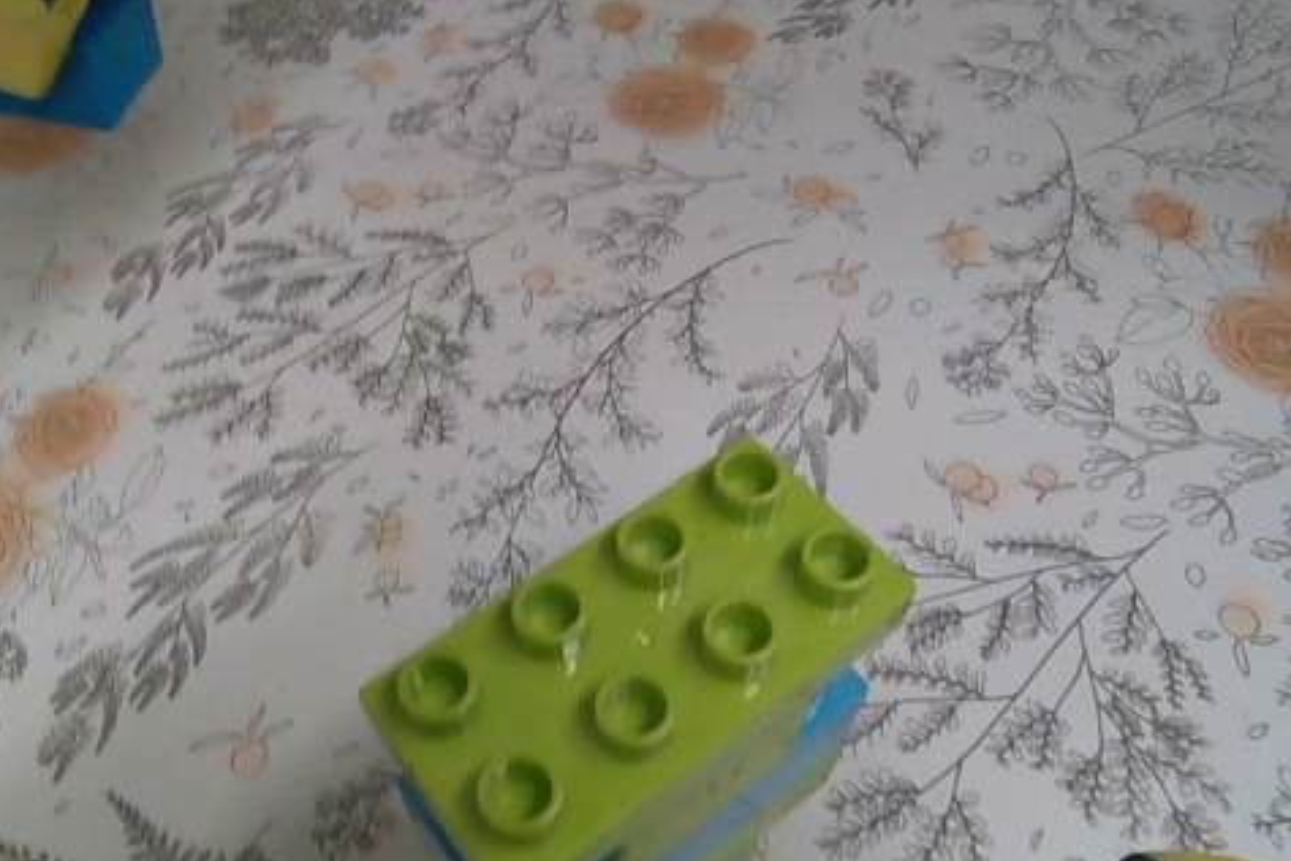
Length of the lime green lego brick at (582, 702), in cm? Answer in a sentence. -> The span of the lime green lego brick at (582, 702) along its longest direction is 6.2 cm.
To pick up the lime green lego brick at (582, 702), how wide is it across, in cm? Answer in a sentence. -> The breadth of the lime green lego brick at (582, 702) is about 3.1 cm.
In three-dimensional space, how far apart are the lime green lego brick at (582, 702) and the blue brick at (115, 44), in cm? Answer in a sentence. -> The real-world distance between the lime green lego brick at (582, 702) and the blue brick at (115, 44) is approximately 18.3 cm.
